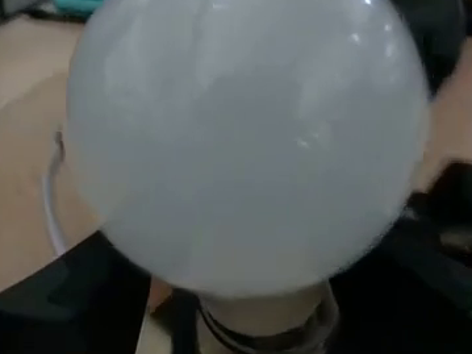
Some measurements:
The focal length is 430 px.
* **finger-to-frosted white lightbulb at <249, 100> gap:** 2.3 inches.
